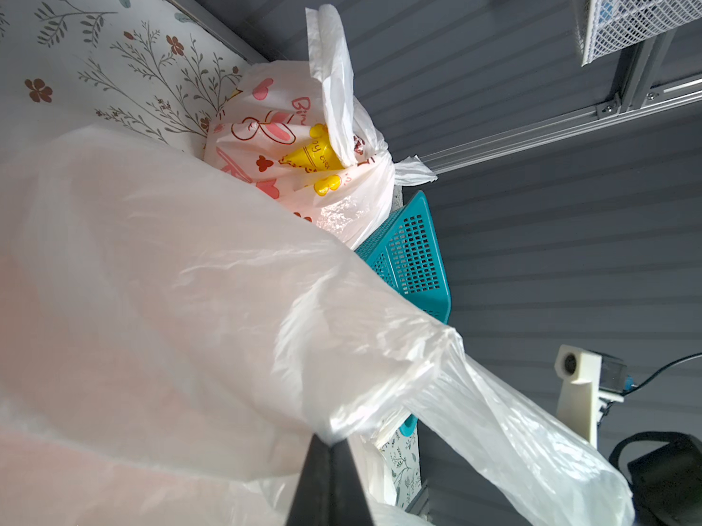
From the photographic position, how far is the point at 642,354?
61.2cm

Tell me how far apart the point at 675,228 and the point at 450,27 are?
520 millimetres

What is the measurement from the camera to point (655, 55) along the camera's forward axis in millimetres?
509

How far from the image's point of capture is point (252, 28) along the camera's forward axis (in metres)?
0.420

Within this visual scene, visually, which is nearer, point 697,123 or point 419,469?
point 697,123

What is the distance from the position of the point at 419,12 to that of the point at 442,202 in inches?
18.00

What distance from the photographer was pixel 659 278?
0.612m

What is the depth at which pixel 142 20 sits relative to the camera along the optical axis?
0.297 m

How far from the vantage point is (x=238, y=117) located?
330 mm

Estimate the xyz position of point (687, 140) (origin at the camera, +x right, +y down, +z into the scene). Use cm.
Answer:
(58.7, -20.2, 61.4)

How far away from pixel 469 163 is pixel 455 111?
178mm

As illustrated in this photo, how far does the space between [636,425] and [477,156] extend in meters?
0.573

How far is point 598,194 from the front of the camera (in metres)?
0.669

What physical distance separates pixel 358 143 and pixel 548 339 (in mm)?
594

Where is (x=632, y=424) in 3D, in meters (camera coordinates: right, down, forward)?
(0.498, 0.271, 0.608)

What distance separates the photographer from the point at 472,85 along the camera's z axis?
1.875ft

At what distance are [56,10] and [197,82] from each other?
124mm

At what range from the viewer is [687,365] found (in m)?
0.583

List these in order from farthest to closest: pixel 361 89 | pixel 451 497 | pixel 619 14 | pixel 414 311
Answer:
pixel 451 497 → pixel 361 89 → pixel 619 14 → pixel 414 311

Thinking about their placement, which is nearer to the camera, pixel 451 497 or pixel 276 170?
pixel 276 170

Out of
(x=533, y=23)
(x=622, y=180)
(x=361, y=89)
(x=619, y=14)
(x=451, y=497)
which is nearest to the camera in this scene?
(x=619, y=14)

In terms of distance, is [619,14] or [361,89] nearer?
[619,14]

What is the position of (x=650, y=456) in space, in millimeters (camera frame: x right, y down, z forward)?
(270, 164, 311)
